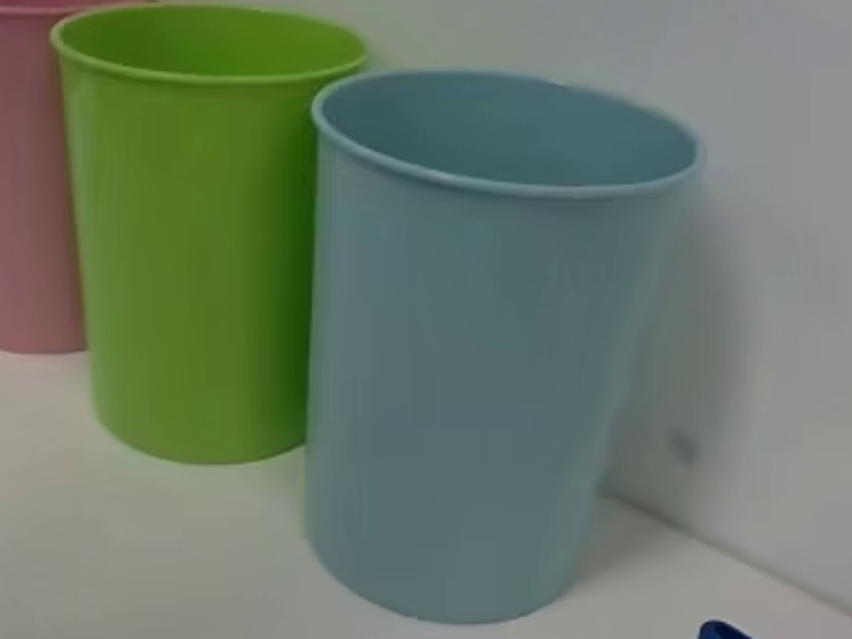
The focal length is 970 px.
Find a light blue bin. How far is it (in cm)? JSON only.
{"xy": [480, 296], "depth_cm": 36.5}
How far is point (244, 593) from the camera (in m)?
0.467
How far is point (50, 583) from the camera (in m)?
0.462
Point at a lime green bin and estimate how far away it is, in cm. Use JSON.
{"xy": [192, 165], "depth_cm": 45.1}
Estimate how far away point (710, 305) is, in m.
0.476
